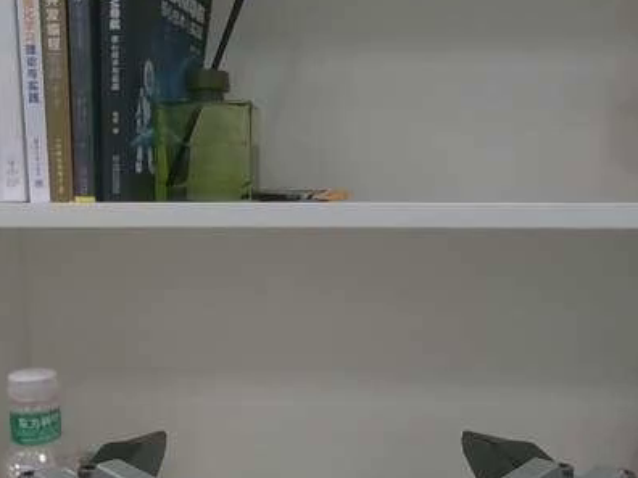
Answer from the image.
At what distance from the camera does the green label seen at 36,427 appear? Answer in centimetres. About 50.3 cm.
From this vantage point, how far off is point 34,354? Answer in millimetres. About 718 mm.
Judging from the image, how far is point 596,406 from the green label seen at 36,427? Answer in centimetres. About 59.5 cm.
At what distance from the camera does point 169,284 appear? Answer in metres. About 0.715 m.
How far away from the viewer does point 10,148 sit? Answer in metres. About 0.517 m.
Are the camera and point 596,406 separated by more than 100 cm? No.
